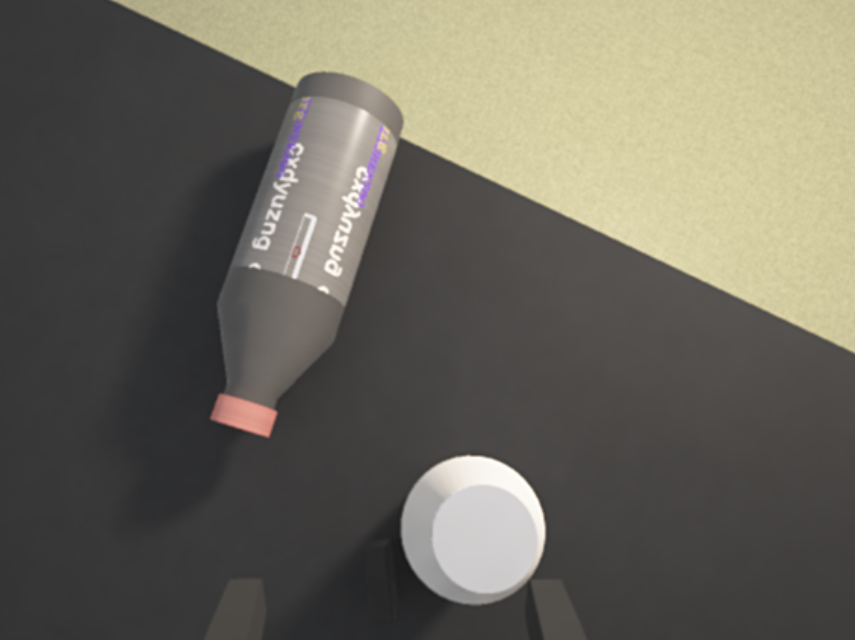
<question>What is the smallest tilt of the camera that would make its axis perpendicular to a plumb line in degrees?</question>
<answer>75 deg.</answer>
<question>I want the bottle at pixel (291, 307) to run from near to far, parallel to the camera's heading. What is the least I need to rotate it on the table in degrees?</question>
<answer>15 deg.</answer>
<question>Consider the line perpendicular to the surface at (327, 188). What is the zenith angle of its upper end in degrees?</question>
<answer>20 deg.</answer>
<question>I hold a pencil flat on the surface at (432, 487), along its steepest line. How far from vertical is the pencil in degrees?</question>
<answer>21 deg.</answer>
